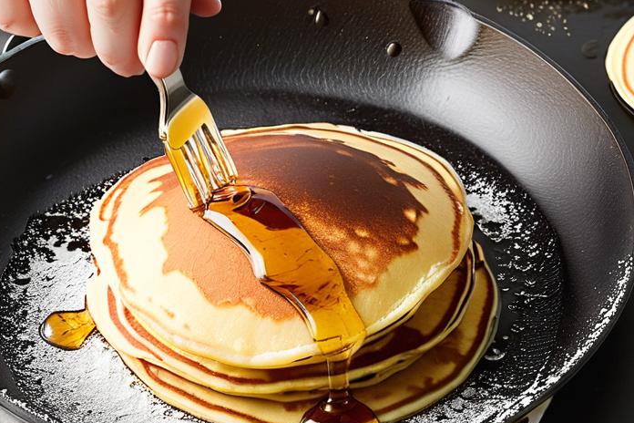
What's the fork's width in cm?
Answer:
2.1 centimeters
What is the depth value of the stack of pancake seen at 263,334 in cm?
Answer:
52.2 centimeters
